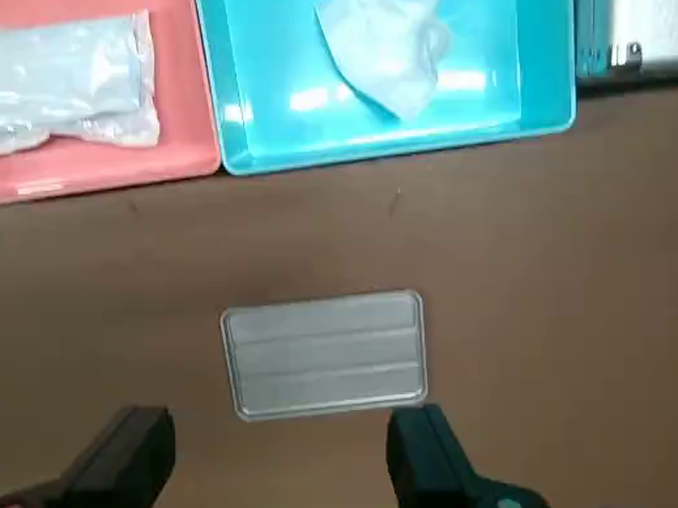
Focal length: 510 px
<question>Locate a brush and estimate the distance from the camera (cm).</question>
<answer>I can't answer that: there isn't a brush in the photo.</answer>
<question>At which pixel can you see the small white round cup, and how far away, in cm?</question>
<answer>This photo doesn't show any small white round cup.</answer>
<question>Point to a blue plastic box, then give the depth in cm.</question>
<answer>(533, 123), 50.8cm</answer>
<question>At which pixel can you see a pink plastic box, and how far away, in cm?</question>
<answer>(64, 190), 48.9cm</answer>
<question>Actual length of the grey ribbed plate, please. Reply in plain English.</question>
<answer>23.8cm or so.</answer>
